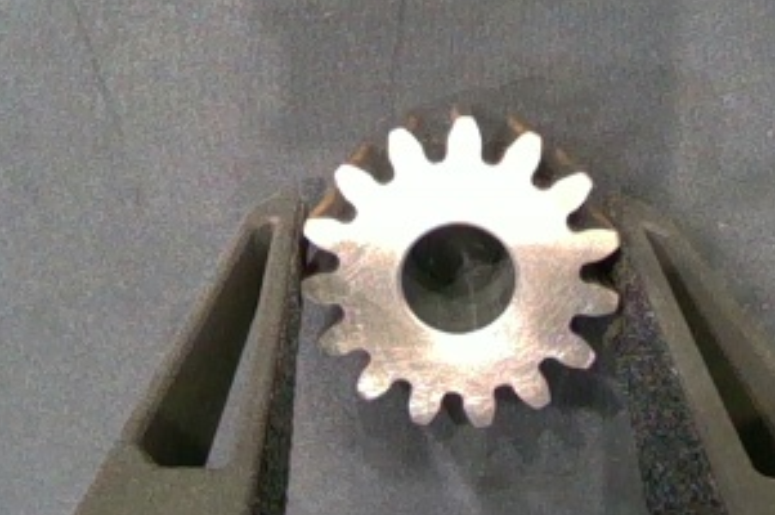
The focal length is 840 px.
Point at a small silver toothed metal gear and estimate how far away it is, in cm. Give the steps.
Location: (464, 336)
Edge pixels: (460, 117), (460, 395)
Size in pixels = 395 - 117 = 278 px
Actual size ≈ 3.9 cm
Distance from the camera = focal length * actual size / size in pixels = 840 * 3.9 / 278 = 11.8 cm
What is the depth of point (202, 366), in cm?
9.1
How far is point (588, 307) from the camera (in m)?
0.116
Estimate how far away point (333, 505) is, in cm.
14.6
